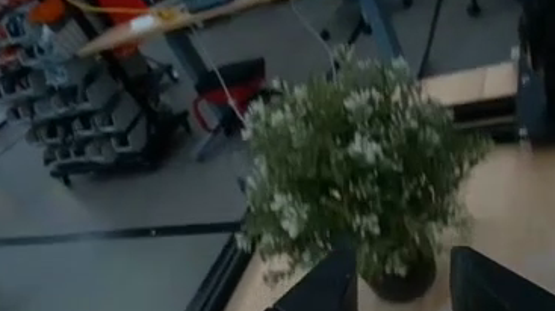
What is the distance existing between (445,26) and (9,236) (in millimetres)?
2966

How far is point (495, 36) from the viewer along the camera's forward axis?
2408mm

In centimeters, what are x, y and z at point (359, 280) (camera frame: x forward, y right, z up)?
(47.7, 8.2, -12.5)

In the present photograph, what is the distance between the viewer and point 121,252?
8.323ft

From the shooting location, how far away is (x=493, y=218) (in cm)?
45.2

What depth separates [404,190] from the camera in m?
0.325

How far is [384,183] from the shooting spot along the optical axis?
12.79 inches

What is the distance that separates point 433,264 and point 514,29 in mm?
2356

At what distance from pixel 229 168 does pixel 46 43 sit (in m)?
1.122

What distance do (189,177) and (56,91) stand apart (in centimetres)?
91.6

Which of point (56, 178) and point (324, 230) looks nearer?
point (324, 230)

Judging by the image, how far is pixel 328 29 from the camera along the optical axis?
3.315 metres

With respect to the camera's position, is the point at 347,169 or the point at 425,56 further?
the point at 425,56

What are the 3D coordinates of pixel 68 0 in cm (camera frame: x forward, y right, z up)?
(274.9, -104.3, 78.5)

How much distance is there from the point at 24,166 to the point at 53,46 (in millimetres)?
1936

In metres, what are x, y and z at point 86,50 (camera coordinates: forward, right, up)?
(2.784, -0.974, 0.543)

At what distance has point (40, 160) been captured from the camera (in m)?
4.309

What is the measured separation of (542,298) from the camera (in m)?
0.071

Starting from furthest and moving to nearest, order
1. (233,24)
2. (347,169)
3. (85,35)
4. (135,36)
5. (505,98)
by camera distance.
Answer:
(233,24), (85,35), (135,36), (505,98), (347,169)

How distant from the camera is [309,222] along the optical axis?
33.5cm

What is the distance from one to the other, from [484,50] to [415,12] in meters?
0.842

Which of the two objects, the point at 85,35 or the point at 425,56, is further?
the point at 85,35

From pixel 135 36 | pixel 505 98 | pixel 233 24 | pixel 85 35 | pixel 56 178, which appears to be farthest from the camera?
pixel 233 24
